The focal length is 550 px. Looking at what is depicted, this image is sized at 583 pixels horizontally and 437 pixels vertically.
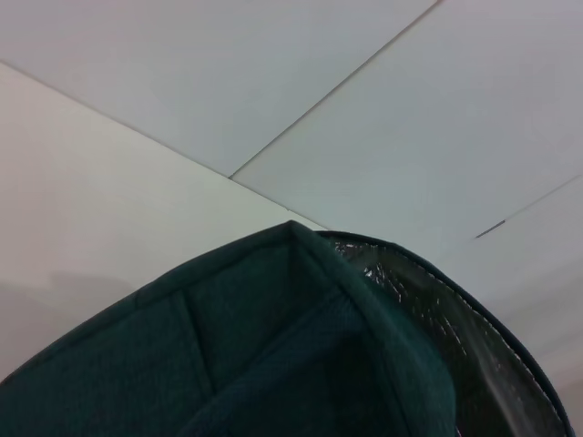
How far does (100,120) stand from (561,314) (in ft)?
3.051

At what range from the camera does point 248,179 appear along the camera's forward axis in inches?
22.05

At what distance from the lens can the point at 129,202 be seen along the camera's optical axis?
42.3 cm

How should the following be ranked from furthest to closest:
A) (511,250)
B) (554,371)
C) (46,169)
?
(554,371)
(511,250)
(46,169)

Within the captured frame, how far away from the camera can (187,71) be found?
440mm

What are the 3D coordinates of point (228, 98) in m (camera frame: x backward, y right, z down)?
(-0.471, -0.049, -0.104)

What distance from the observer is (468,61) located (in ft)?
1.621

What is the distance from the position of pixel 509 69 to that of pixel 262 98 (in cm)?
22.9

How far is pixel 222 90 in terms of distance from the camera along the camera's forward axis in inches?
18.22

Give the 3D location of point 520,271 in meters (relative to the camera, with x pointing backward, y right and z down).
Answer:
(-0.859, 0.361, 0.078)

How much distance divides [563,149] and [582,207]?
0.149 meters

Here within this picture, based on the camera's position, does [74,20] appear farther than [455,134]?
No

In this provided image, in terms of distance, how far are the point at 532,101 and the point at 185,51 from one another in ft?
1.127

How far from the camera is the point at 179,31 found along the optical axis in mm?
412

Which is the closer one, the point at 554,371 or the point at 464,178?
the point at 464,178

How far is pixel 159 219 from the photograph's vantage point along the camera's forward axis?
1.441 ft

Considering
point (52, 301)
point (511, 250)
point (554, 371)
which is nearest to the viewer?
point (52, 301)

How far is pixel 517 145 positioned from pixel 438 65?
0.170 m

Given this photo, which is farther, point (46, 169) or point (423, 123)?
point (423, 123)

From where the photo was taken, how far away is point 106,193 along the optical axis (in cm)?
40.8

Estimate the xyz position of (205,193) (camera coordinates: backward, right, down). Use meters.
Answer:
(-0.512, -0.074, -0.025)

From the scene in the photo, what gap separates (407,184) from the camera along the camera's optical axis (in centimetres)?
62.0

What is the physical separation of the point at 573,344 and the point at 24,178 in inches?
47.10
